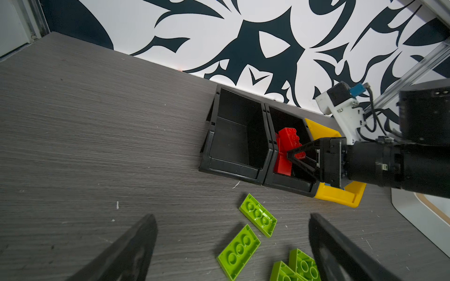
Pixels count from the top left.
**Would a gripper nudging the green brick at pixel (x=302, y=264) straight to the image's vertical midline push it right or left?**
left

**If the photo were read like a map with north at the top, which of the green brick at pixel (x=302, y=264) or the green lego at pixel (x=252, y=209) would be further north?**
the green lego

